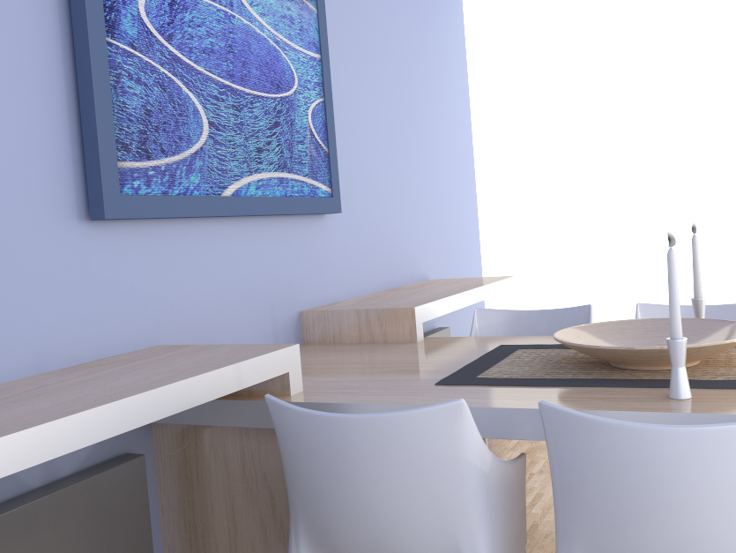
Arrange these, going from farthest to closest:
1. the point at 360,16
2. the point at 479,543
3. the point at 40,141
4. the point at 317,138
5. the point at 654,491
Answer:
the point at 360,16
the point at 317,138
the point at 40,141
the point at 479,543
the point at 654,491

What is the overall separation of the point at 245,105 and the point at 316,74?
0.52 metres

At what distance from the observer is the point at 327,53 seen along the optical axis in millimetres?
3020

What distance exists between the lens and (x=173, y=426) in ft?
7.00

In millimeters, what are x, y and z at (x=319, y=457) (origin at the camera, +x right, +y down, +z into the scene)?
(-95, 353, 1538)

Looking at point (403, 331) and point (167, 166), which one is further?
point (403, 331)

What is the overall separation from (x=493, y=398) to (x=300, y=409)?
466 millimetres

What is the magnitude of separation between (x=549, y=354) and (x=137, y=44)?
4.66 ft

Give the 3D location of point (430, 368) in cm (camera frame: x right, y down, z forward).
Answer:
(17, 26, 219)

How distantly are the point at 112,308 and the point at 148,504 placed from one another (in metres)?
0.51

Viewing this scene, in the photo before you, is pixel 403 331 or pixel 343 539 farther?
pixel 403 331

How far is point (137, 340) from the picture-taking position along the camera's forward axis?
213 centimetres

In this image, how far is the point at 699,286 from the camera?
2.28m

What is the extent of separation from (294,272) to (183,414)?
3.07 feet

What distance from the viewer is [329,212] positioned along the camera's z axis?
2976mm

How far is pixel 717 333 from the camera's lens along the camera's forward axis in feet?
6.68

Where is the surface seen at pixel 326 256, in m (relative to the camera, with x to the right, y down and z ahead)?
(-0.16, -0.08, 3.09)

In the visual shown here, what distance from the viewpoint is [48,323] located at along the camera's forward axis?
6.14 feet

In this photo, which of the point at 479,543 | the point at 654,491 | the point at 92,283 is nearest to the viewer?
the point at 654,491

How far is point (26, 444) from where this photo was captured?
126 centimetres

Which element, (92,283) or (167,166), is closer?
(92,283)

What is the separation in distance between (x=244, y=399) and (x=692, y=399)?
3.40ft

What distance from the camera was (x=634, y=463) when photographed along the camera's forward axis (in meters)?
1.27
